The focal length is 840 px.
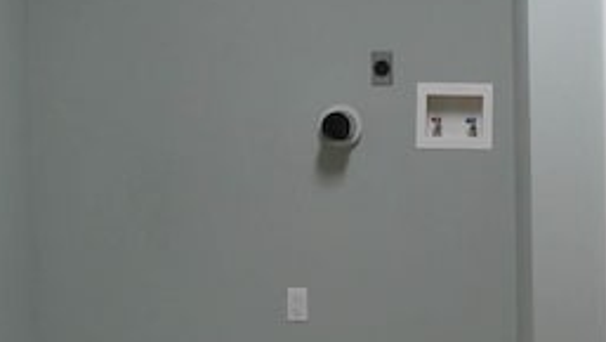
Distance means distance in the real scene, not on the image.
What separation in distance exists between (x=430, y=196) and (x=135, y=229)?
1083mm

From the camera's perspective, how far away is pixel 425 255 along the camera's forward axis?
10.0 ft

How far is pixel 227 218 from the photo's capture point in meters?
3.15

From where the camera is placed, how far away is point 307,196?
3098mm

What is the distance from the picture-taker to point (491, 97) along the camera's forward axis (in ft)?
9.72

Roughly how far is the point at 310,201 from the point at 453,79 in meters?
0.69

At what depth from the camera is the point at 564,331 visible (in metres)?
2.36

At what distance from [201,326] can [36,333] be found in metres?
0.61

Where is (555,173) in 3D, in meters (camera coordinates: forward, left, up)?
(2.33, -0.72, -0.01)

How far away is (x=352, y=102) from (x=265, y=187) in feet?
1.46

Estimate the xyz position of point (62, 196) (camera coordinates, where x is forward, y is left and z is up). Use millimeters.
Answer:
(3236, 860, -86)

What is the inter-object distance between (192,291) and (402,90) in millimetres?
1059

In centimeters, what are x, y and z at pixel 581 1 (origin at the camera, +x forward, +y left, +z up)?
(227, -79, 48)

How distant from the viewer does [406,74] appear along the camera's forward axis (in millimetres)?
2996

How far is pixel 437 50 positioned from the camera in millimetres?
2972

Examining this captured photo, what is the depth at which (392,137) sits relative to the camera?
3.03 metres

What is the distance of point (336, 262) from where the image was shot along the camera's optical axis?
3.10m

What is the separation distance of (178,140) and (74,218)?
475 mm
